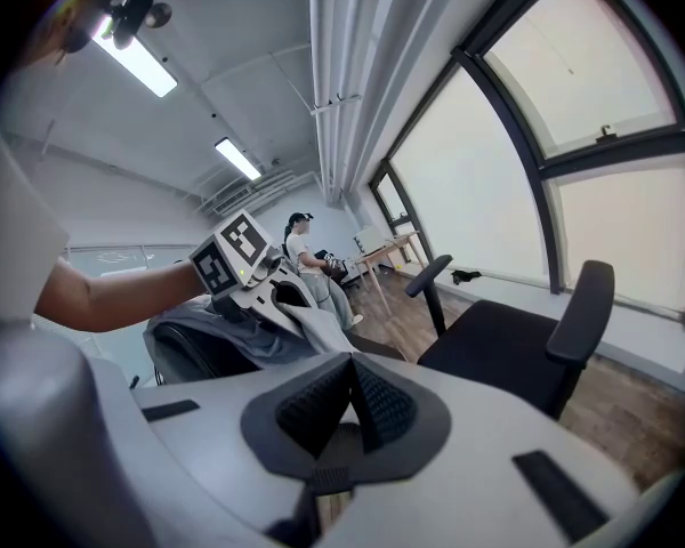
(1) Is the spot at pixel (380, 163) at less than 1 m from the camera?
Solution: no
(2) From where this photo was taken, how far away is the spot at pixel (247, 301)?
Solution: 0.19 m
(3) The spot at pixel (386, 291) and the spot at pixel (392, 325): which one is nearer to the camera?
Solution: the spot at pixel (392, 325)
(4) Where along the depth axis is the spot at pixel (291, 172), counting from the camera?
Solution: 3.33 m
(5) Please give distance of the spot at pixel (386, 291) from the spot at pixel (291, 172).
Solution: 3.13 m
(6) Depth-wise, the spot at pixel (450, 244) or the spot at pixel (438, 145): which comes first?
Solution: the spot at pixel (438, 145)
